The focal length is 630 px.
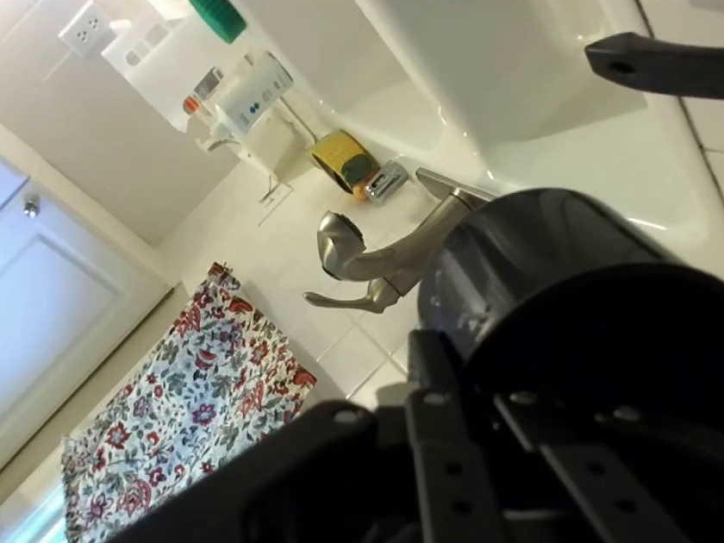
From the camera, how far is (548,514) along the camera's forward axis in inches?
3.83

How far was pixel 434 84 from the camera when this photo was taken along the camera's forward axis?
74.2 cm

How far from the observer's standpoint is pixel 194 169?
5.189ft

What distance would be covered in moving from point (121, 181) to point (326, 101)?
67.3cm

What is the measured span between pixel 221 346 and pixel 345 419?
34.91 inches

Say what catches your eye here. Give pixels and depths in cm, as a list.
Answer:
- sink (590, 150): 63.2 cm
- black pot (538, 244): 15.8 cm

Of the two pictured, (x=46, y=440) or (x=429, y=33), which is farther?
(x=46, y=440)

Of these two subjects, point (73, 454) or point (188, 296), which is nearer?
point (73, 454)

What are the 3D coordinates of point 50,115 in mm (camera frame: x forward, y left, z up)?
(1389, 694, 346)

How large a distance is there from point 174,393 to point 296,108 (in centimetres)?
65.2

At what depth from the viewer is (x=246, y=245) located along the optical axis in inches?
51.07

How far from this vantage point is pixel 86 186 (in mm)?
1474

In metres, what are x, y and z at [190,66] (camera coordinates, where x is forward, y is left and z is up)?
(1.107, 0.302, 0.358)

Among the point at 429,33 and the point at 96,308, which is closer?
the point at 429,33

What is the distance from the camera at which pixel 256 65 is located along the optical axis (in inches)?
42.65

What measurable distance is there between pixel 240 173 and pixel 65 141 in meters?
0.40

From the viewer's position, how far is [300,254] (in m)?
1.13

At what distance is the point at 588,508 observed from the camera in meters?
0.09
